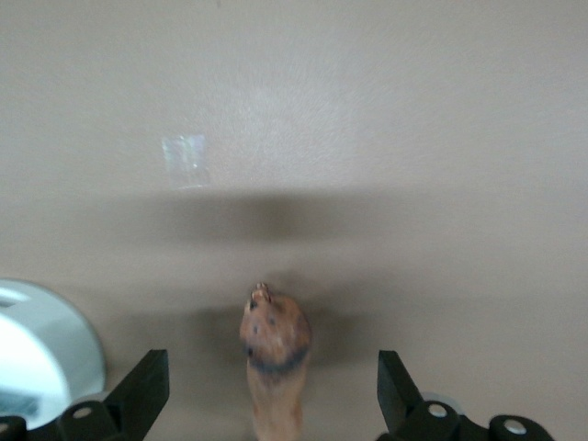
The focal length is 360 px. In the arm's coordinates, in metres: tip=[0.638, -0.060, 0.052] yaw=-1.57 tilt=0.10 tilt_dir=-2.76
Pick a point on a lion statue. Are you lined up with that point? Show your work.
Lion statue: at (274, 363)
Going straight down, the gripper lands at: (274, 359)
Offset right in the picture ≈ 0.001 m
Offset up in the picture ≈ 0.006 m
Picture right, in the arm's axes = (cos(yaw), sin(yaw)) = (cos(-1.57), sin(-1.57)) = (0.001, -1.000)
Picture up, in the arm's axes = (-sin(yaw), cos(yaw)) = (1.000, 0.001)
Move = offset right · picture right + offset up · picture up = 0.001 · (0.001, -1.000) + 0.006 · (1.000, 0.001) = (0.006, -0.001) m
Target = tip + move = (0.638, -0.060) + (0.006, -0.001) = (0.644, -0.061) m
Length of the move = √(0.006² + (-0.001)²) = 0.006 m
Lined up (within 0.02 m)? 0.006 < 0.02, so yes
